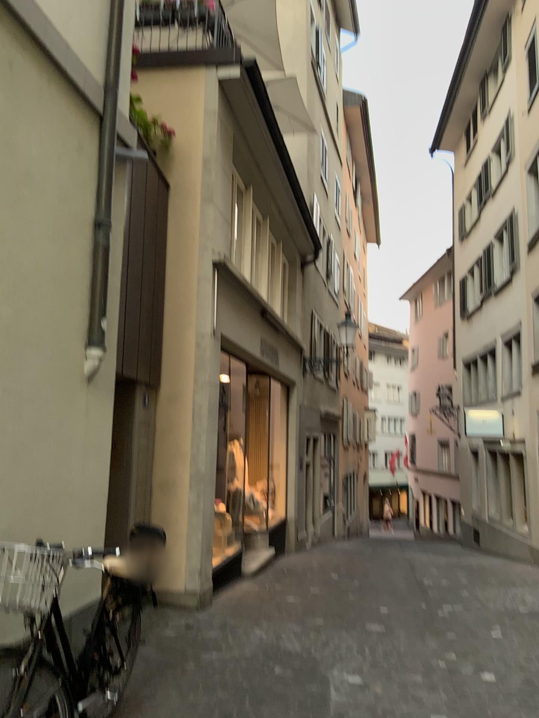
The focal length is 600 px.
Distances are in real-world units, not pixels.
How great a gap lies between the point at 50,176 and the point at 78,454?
5.44 ft

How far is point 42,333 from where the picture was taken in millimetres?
3305

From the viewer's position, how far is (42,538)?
10.7 ft

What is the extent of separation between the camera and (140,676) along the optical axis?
4.17 m

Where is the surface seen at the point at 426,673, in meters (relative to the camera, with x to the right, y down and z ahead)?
(1.17, 2.37, 4.51)

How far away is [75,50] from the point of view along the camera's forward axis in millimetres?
3719

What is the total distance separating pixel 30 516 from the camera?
317 centimetres

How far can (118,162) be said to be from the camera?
161 inches

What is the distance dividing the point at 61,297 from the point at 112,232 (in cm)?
74

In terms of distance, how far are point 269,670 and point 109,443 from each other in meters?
2.05

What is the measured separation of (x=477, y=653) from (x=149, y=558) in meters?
2.83

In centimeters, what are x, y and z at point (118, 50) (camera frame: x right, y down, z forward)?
(-104, -209, 409)

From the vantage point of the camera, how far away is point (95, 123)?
13.1 ft

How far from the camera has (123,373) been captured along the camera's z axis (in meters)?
4.26

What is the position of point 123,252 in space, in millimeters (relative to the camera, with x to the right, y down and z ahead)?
(-1027, -730, 4195)

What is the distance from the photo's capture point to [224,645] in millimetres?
4805
